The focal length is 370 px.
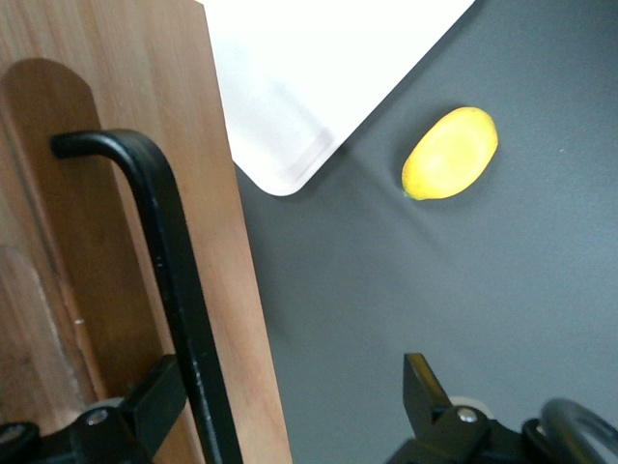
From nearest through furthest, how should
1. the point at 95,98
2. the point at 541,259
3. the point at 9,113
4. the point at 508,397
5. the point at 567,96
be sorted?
1. the point at 9,113
2. the point at 95,98
3. the point at 567,96
4. the point at 541,259
5. the point at 508,397

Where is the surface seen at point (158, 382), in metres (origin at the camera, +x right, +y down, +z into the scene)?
(-0.050, 0.049, 0.120)

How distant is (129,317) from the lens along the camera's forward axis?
13.7cm

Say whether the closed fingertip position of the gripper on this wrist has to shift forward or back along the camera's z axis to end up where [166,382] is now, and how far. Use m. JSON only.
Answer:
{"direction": "back", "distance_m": 0.030}

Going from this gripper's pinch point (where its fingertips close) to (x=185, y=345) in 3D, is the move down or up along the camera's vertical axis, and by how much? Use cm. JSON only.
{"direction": "up", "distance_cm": 1.9}

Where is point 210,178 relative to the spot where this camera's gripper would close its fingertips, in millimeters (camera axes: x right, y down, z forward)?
(-43, -81, 33)

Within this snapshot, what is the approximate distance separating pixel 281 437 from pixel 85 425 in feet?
0.546

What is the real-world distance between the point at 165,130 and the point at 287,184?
216mm

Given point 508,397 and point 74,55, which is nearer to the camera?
point 74,55

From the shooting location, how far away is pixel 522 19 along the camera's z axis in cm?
28.1

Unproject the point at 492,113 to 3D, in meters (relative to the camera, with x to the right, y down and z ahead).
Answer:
(0.148, -0.098, 0.306)

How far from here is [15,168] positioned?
0.106 m

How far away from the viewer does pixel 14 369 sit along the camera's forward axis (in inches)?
4.48

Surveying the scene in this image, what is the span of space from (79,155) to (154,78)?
63mm

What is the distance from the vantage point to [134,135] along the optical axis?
108 millimetres

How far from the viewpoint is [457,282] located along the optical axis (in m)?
0.356

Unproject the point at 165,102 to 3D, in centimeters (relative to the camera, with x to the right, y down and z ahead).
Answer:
(-6.5, -5.7, 16.3)

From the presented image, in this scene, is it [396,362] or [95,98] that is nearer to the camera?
[95,98]

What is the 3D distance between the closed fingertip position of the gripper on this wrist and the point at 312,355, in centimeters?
29.4

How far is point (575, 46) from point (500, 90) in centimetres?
5.6

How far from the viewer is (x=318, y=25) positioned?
0.323 metres

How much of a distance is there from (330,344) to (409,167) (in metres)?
0.223

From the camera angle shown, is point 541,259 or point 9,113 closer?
point 9,113

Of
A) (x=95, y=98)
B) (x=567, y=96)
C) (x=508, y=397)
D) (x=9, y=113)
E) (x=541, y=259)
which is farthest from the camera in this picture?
(x=508, y=397)

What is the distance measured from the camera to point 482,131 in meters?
0.280

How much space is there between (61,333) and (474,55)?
1.074ft

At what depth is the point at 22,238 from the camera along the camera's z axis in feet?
0.359
